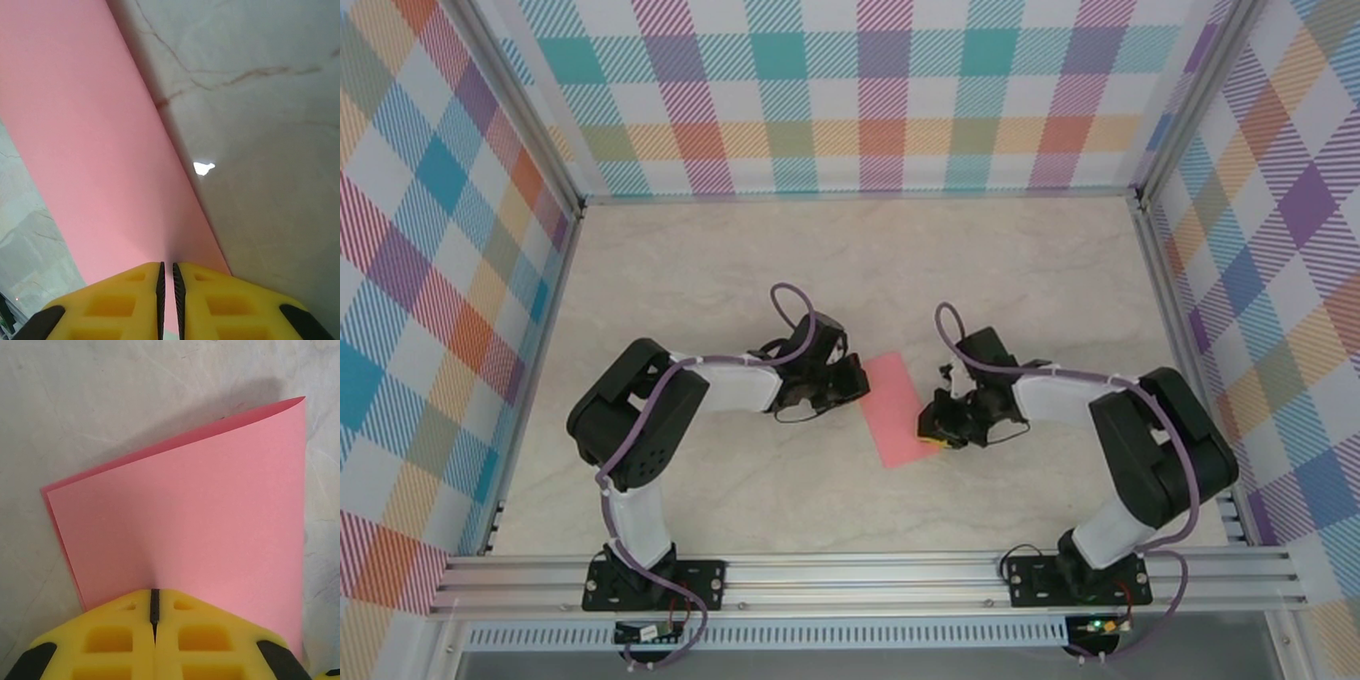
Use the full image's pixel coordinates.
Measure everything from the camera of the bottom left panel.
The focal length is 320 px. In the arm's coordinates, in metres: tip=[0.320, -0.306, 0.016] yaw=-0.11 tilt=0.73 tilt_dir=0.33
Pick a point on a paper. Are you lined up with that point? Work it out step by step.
Paper: pixel (205, 510)
Spot straight below the gripper: (150, 603)
Gap right in the image: about 0.017 m
Gap up in the image: about 0.027 m
Image right, in the arm's axes = (cos(yaw), sin(yaw)) = (cos(-0.11), sin(-0.11)) = (0.994, -0.110)
Image up, in the arm's axes = (-sin(yaw), cos(yaw)) = (0.110, 0.994)
Move = gap right * image right + gap up * image up = 0.017 * (0.994, -0.110) + 0.027 * (0.110, 0.994) = (0.020, 0.025) m
New position = tip + move = (0.320, -0.306) + (0.020, 0.025) = (0.340, -0.281) m
Distance to move = sqrt(0.020^2 + 0.025^2) = 0.032 m
Lined up (within 0.02 m)? 0.032 >= 0.02, so no
